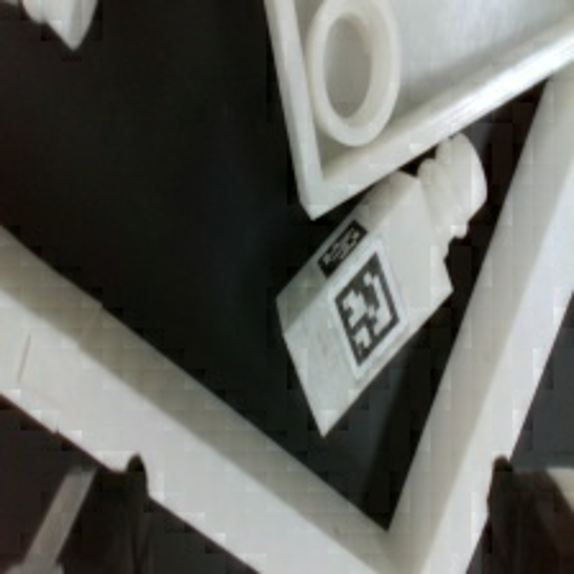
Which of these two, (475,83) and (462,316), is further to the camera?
(462,316)

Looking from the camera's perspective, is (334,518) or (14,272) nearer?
(14,272)

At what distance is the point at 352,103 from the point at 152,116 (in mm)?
84

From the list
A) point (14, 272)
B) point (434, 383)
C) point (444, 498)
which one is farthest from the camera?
point (434, 383)

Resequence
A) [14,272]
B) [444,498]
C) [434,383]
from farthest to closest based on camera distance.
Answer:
1. [434,383]
2. [444,498]
3. [14,272]

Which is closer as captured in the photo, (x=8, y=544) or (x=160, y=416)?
(x=160, y=416)

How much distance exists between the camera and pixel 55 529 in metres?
0.068

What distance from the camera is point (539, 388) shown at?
0.689 ft

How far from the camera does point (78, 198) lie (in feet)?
0.546

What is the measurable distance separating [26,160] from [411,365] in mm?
175

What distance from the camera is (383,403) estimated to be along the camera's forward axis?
198mm

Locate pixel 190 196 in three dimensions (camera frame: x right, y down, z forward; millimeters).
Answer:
(-43, -21, 172)

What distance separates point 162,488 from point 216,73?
0.315 feet

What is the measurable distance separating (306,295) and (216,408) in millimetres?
51

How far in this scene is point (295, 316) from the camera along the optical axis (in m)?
0.158

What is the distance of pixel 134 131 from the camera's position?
0.545 ft

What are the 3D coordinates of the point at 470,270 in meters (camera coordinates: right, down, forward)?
(0.086, -0.003, 0.195)

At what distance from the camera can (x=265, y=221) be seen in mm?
178

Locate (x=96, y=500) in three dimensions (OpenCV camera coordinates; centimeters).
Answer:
(-3.5, 2.2, 7.3)

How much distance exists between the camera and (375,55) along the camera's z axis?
0.158m

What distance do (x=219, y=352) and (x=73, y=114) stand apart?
3.17 inches

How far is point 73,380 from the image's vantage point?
146 millimetres

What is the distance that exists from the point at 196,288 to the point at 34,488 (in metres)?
0.087
